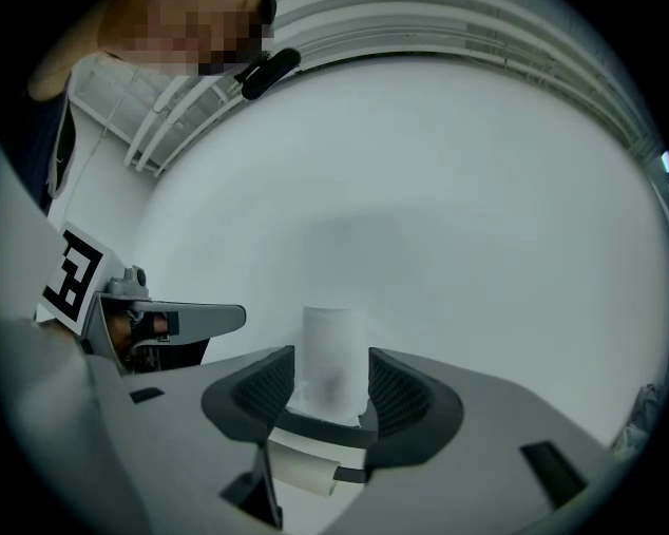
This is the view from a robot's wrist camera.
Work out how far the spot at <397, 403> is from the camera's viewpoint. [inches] 2.8 inches, roughly.
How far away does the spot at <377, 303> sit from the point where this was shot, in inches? Estimated at 8.3 inches.
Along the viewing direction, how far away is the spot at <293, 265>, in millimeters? Around 261 millimeters.
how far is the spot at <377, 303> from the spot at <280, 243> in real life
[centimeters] About 19.6 centimeters apart.
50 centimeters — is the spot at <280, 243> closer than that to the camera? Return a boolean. true
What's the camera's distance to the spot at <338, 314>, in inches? Around 8.5 inches.
